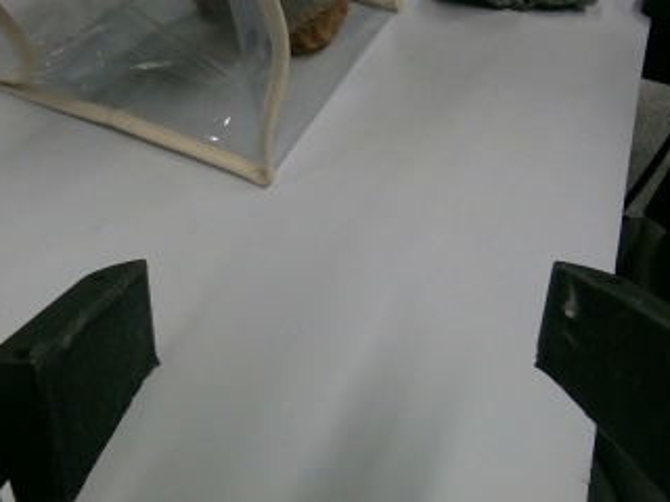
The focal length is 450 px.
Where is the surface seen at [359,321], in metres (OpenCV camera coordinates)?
(0.011, 0.034, 0.218)

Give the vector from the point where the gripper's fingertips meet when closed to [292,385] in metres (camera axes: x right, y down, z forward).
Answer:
(-0.022, 0.052, 0.083)

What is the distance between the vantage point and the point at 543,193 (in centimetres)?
28.5

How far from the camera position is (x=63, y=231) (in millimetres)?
227

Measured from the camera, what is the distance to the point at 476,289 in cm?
23.7

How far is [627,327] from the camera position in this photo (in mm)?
76

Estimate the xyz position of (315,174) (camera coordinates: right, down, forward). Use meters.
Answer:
(-0.012, -0.046, 0.272)

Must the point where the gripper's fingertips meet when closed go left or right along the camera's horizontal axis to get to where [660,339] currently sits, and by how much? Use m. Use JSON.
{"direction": "right", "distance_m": 0.046}

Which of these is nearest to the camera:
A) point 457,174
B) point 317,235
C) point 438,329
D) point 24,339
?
point 24,339

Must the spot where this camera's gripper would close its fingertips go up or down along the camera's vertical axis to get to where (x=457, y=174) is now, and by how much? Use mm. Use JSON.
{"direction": "up", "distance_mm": 54}

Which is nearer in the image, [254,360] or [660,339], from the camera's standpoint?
[660,339]

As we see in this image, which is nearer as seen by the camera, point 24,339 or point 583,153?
point 24,339

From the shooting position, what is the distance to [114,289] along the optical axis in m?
0.08

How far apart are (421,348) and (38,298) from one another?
0.18 m

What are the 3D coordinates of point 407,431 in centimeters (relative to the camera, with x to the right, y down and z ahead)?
(3.0, 7.5, 19.1)

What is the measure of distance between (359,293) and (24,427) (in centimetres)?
17.6

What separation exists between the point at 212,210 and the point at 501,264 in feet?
0.52

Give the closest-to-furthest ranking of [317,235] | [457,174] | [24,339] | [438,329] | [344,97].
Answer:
[24,339], [438,329], [317,235], [457,174], [344,97]

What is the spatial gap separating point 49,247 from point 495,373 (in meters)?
0.23

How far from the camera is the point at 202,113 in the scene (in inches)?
11.51

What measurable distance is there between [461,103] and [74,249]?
0.886 ft

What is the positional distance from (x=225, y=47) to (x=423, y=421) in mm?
296

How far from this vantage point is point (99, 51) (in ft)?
1.05

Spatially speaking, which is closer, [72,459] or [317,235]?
[72,459]

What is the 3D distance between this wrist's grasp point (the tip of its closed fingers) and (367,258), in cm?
12.8

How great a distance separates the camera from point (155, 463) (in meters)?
0.17

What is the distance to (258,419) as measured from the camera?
0.609ft
